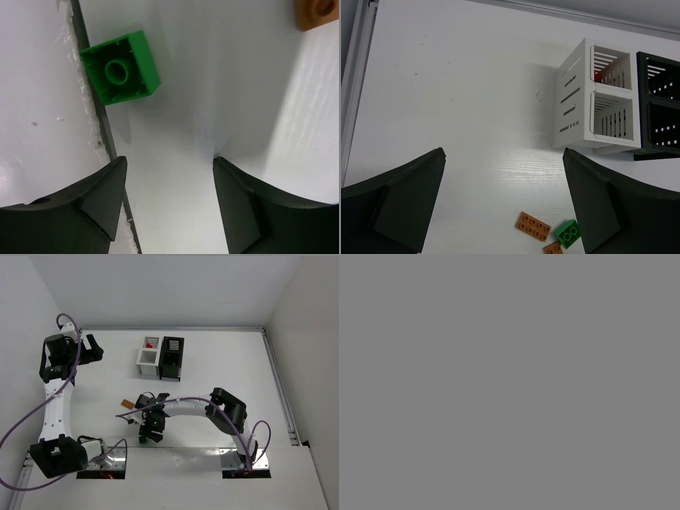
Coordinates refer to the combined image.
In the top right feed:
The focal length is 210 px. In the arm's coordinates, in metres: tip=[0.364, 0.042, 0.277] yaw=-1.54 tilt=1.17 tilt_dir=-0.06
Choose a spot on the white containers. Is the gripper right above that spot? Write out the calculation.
White containers: pixel (572, 100)
Where the gripper would land: (480, 175)
Gap right in the picture ~ 0.159 m
Gap up in the picture ~ 0.129 m
Picture right, in the arm's axes = (cos(yaw), sin(yaw)) = (cos(-1.54), sin(-1.54)) = (0.031, -1.000)
Picture up, in the arm's axes = (-sin(yaw), cos(yaw)) = (1.000, 0.031)
Move = gap right * picture right + gap up * picture up = 0.159 * (0.031, -1.000) + 0.129 * (1.000, 0.031) = (0.134, -0.155) m
New position = tip + move = (0.364, 0.042) + (0.134, -0.155) = (0.498, -0.113) m
Length of the move = sqrt(0.134**2 + (-0.155)**2) = 0.205 m
Lined up (within 0.02 m)? 0.205 >= 0.02, so no
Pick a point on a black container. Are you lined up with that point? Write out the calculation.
Black container: pixel (665, 138)
Where the gripper would land: (480, 175)
Gap right in the picture ~ 0.359 m
Gap up in the picture ~ 0.067 m
Picture right, in the arm's axes = (cos(yaw), sin(yaw)) = (cos(-1.54), sin(-1.54)) = (0.031, -1.000)
Picture up, in the arm's axes = (-sin(yaw), cos(yaw)) = (1.000, 0.031)
Move = gap right * picture right + gap up * picture up = 0.359 * (0.031, -1.000) + 0.067 * (1.000, 0.031) = (0.078, -0.357) m
New position = tip + move = (0.364, 0.042) + (0.078, -0.357) = (0.442, -0.315) m
Length of the move = sqrt(0.078**2 + (-0.357)**2) = 0.365 m
Lined up (within 0.02 m)? 0.365 >= 0.02, so no
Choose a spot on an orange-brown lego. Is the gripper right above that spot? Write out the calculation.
Orange-brown lego: pixel (534, 226)
Where the gripper would land: (480, 175)
Gap right in the picture ~ 0.106 m
Gap up in the picture ~ -0.096 m
Picture right, in the arm's axes = (cos(yaw), sin(yaw)) = (cos(-1.54), sin(-1.54)) = (0.031, -1.000)
Picture up, in the arm's axes = (-sin(yaw), cos(yaw)) = (1.000, 0.031)
Move = gap right * picture right + gap up * picture up = 0.106 * (0.031, -1.000) + (-0.096) * (1.000, 0.031) = (-0.093, -0.109) m
New position = tip + move = (0.364, 0.042) + (-0.093, -0.109) = (0.271, -0.067) m
Length of the move = sqrt((-0.093)**2 + (-0.109)**2) = 0.143 m
Lined up (within 0.02 m)? 0.143 >= 0.02, so no
